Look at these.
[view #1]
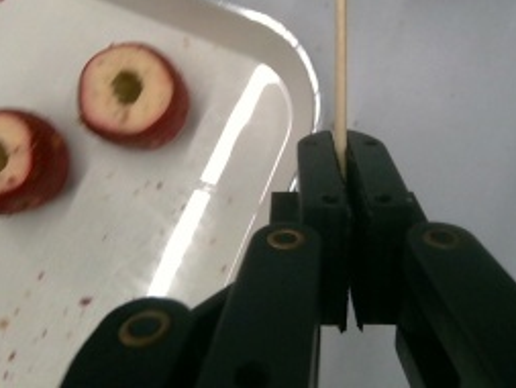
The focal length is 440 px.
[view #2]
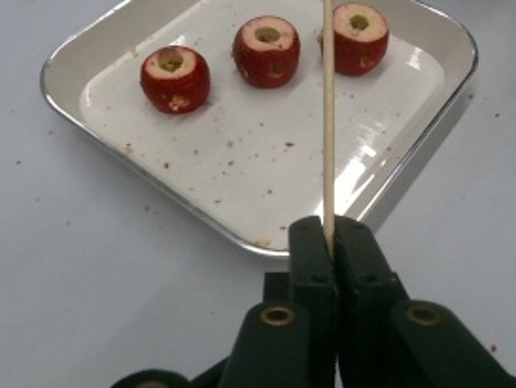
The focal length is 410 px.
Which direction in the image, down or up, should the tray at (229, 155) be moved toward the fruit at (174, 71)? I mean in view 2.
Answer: up
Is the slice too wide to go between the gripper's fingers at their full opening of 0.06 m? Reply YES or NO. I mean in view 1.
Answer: NO
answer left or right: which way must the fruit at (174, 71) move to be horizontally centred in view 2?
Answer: right
